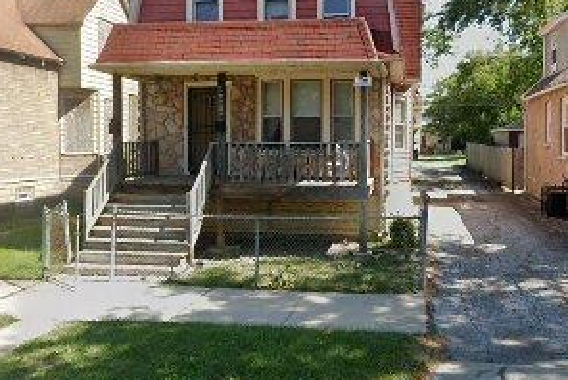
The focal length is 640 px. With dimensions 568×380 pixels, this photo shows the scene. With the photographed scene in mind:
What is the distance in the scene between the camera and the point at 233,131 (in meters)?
14.6

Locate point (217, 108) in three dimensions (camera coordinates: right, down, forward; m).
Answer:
(-1.41, -1.78, 13.87)

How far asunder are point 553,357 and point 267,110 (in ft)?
29.7

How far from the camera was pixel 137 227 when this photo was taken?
497 inches

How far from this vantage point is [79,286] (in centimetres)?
1068

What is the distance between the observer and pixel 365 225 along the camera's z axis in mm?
11995

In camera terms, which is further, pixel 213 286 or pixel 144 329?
pixel 213 286

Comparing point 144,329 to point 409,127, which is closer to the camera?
point 144,329

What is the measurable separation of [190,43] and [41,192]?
990 centimetres

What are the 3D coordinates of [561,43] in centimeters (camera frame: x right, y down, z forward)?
(925, -489, 2032)

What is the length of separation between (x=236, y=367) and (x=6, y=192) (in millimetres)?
14304

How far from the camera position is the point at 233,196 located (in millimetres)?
13365

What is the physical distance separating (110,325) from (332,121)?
23.9 ft

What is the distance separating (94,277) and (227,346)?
15.6 feet

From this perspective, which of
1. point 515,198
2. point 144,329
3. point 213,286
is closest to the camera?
point 144,329

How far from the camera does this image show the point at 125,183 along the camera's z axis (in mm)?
13912

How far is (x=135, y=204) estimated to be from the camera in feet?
43.6

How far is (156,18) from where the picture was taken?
15039 millimetres

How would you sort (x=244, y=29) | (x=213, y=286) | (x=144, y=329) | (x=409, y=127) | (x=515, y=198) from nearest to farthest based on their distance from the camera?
(x=144, y=329) < (x=213, y=286) < (x=244, y=29) < (x=409, y=127) < (x=515, y=198)

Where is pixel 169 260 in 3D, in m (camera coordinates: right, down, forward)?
(-2.00, 1.22, 11.65)

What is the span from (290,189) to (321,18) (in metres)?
4.04

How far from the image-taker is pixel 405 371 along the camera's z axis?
6.55m

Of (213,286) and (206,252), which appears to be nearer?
(213,286)
